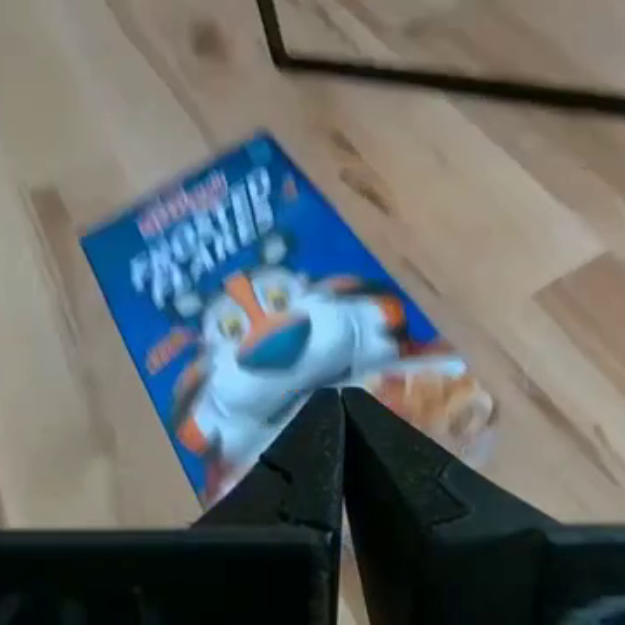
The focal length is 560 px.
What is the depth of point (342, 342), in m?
0.191
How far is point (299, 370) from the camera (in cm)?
18.9
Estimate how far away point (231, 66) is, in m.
0.275
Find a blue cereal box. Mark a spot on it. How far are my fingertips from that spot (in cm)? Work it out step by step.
Where the fingertips would meet: pixel (347, 409), depth ≈ 10.9 cm
Blue cereal box: pixel (264, 313), depth ≈ 20.3 cm
Forward = object depth - fingertip depth = 20.3 - 10.9 = 9.4 cm
Right of the fingertips ≈ -2.1 cm
Down from the fingertips ≈ -1.8 cm
Straight-line distance = √(forward² + right² + down²) = √(9.4² + (-2.1)² + (-1.8)²) = 9.8 cm
